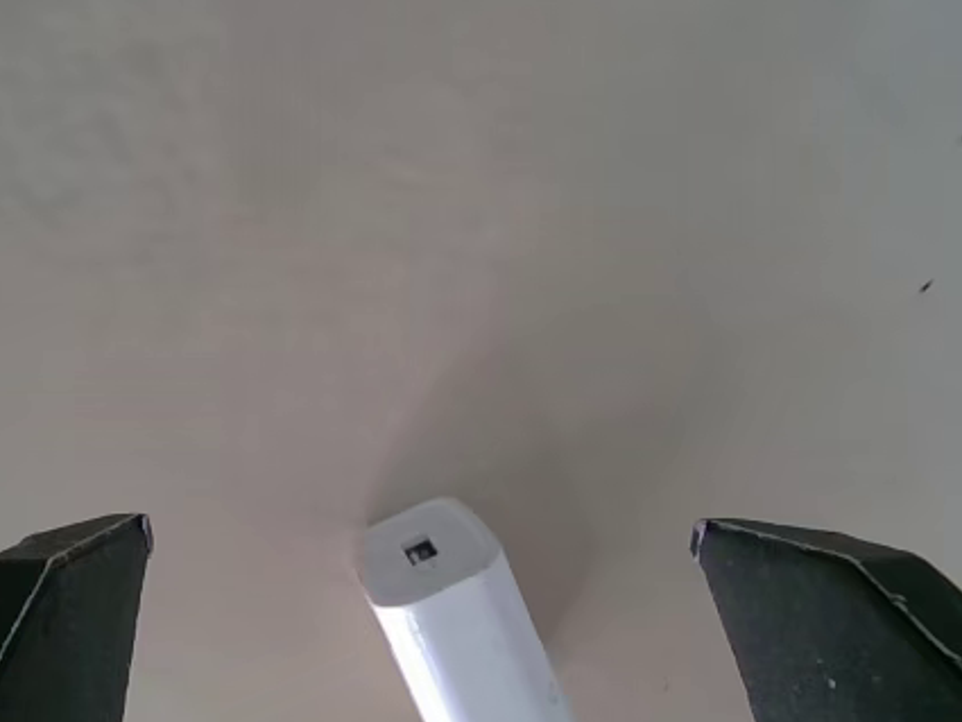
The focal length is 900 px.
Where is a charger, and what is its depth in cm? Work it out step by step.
Position in the image: (474, 664)
Edge pixels: (413, 699), (542, 643)
Size in the image = sqrt((542 - 413)^2 + (699 - 643)^2) = 141 px
True size ≈ 2.5 cm
Depth = focal length * true size / size in the image = 900 * 2.5 / 141 = 16.0 cm
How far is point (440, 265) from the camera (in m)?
0.165
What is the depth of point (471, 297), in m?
0.167
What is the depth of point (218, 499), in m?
0.165
